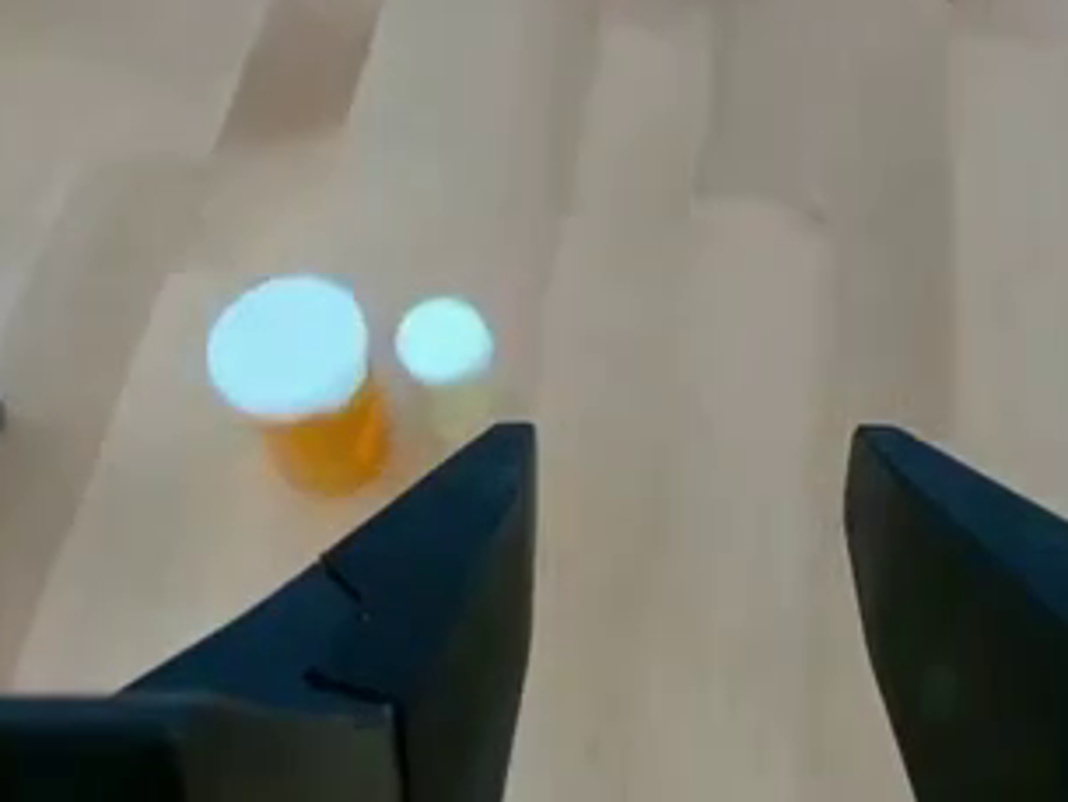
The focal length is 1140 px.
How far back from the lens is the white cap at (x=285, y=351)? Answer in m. 0.316 m
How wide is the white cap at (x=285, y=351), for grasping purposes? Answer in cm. 4.4 cm
